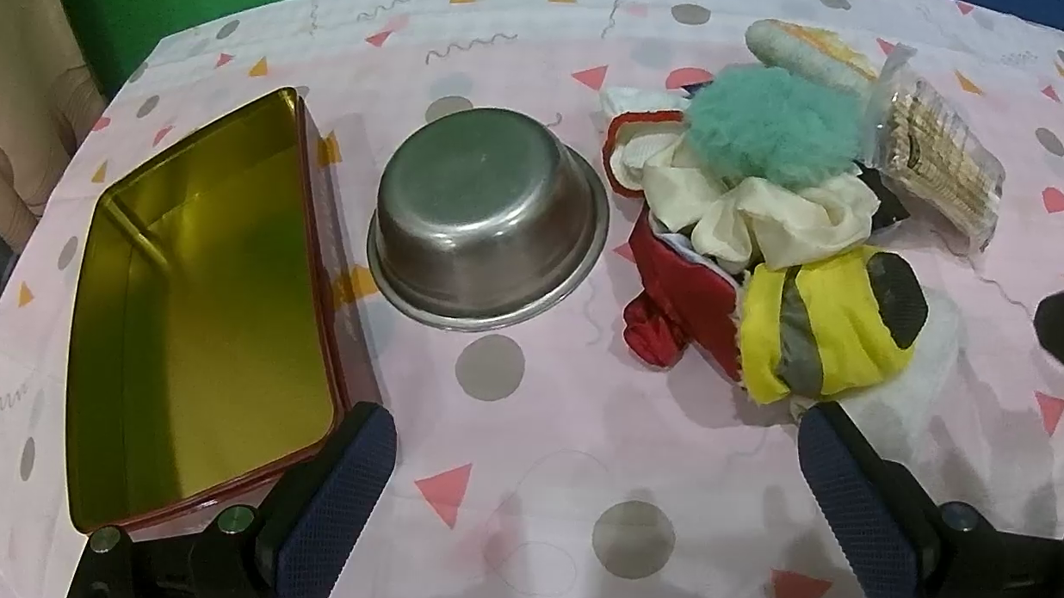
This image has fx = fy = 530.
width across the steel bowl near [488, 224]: 4.4 inches
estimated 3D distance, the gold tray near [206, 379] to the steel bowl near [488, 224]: 7.3 inches
